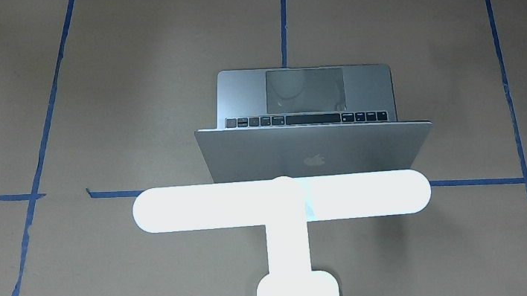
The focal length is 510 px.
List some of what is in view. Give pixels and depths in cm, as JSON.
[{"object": "grey laptop", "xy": [282, 120], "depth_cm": 87.1}, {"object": "blue tape line", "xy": [283, 22], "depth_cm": 96.5}]
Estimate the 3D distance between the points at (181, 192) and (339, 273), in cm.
38.2
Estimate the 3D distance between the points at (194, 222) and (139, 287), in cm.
37.0
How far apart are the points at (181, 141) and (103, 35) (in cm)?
26.3
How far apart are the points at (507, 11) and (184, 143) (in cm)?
66.2
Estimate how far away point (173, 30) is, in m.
0.951
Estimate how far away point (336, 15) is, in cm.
97.8
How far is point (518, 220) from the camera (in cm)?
83.5
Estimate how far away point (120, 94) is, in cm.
89.0
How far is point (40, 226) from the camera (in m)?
0.796
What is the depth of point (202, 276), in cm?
77.6
